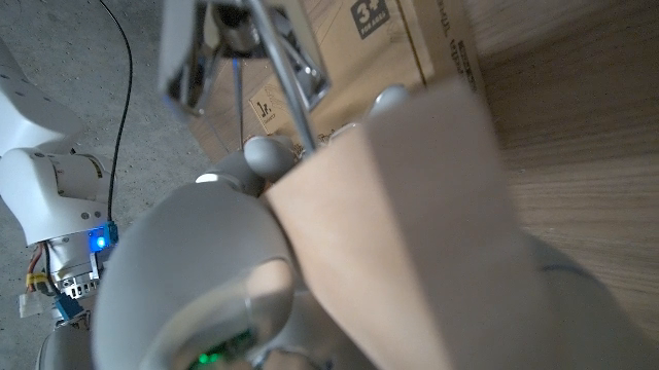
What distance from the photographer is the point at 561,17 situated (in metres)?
0.126

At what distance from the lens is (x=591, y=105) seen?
13.5 centimetres

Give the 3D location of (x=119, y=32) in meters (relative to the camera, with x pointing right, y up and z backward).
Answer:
(-0.623, 0.445, -0.699)

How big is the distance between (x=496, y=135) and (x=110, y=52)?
0.984 metres

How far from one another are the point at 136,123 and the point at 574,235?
979mm

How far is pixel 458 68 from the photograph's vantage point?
140 mm

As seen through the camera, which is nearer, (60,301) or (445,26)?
(445,26)

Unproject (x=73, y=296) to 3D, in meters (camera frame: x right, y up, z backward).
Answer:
(-0.286, -0.111, -0.261)

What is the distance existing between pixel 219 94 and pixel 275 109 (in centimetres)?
32.5

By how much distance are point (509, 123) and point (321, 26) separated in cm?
14.8

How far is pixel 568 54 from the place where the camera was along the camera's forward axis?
0.131 metres

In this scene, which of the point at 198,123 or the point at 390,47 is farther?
the point at 198,123

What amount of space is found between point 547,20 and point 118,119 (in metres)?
0.942

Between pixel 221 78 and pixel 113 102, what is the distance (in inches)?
19.58

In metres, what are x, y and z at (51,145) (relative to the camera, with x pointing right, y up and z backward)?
(-0.339, 0.052, -0.285)

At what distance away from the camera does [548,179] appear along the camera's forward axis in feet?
0.552

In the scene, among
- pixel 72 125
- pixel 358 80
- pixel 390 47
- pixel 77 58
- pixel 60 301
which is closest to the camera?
pixel 390 47

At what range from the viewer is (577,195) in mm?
161

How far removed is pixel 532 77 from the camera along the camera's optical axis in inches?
5.74

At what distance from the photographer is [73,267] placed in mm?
264

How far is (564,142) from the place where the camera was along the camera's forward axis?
0.152 meters

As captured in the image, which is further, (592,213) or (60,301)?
(60,301)

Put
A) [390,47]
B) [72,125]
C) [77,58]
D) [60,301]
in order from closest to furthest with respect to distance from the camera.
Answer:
1. [390,47]
2. [60,301]
3. [72,125]
4. [77,58]
